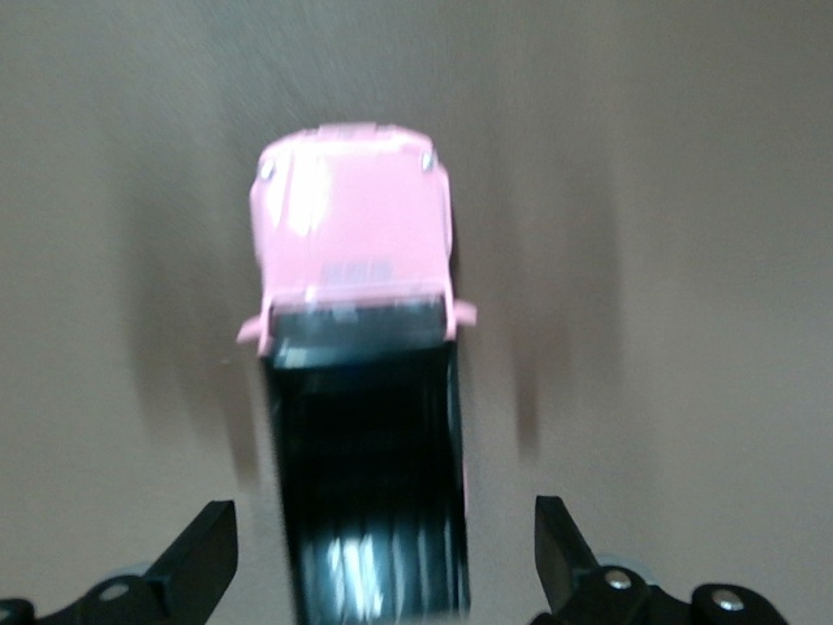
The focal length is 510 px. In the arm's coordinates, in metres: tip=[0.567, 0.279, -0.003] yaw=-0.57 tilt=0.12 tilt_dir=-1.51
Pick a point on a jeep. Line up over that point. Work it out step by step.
Jeep: at (354, 248)
Spot straight below the gripper: (388, 508)
Error right in the image ~ -0.006 m
Error up in the image ~ 0.085 m
Image right, in the arm's axes = (cos(yaw), sin(yaw)) = (cos(-0.57), sin(-0.57)) = (0.842, -0.540)
Image up, in the arm's axes = (-sin(yaw), cos(yaw)) = (0.540, 0.842)
Move = error right * image right + error up * image up = -0.006 * (0.842, -0.540) + 0.085 * (0.540, 0.842) = (0.041, 0.075) m
New position = tip + move = (0.567, 0.279) + (0.041, 0.075) = (0.608, 0.354) m
Distance to move = sqrt(0.041**2 + 0.075**2) = 0.085 m
Lined up already (within 0.02 m)? 0.085 >= 0.02, so no
